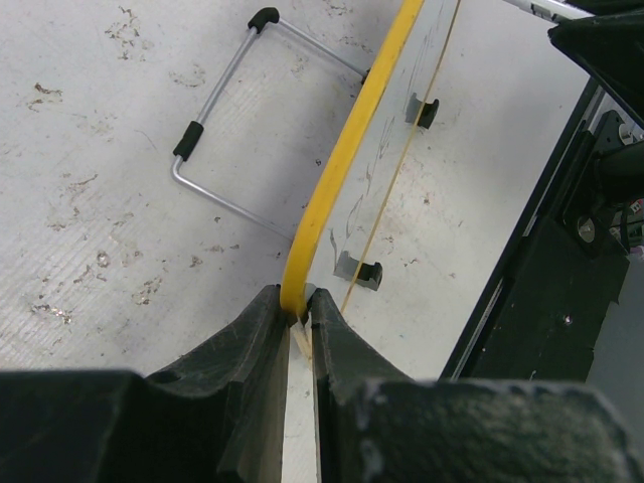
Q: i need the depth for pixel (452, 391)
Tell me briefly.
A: Looking through the camera, pixel (452, 391) is about 34 mm away.
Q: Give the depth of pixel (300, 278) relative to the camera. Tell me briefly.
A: Judging by eye, pixel (300, 278) is 107 mm from the camera.
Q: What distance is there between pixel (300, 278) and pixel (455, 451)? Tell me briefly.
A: Pixel (300, 278) and pixel (455, 451) are 77 mm apart.
